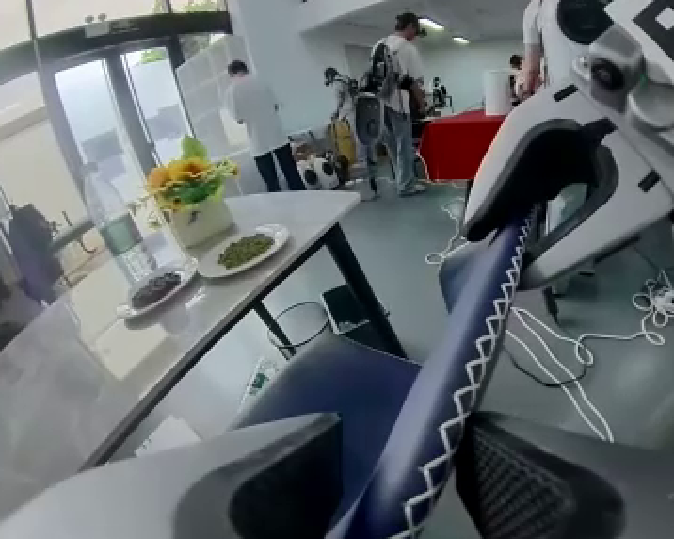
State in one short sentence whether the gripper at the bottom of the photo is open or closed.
The gripper is open around the edge of a dark blue chair.

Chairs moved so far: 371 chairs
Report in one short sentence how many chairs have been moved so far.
So far, 371 chairs have been moved.

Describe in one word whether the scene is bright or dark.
Bright

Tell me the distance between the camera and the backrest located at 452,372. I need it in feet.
About 0.3 feet from the camera.

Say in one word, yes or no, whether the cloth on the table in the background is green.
No

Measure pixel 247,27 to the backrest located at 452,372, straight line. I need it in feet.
16.3 feet or so.

